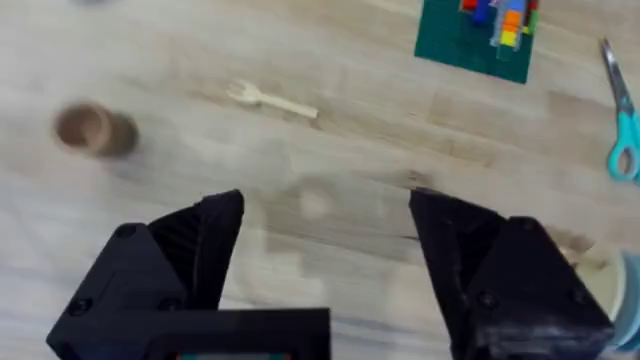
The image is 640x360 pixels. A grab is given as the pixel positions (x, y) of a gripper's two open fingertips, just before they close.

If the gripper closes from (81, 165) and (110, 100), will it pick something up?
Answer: Yes

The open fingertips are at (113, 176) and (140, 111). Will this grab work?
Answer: No

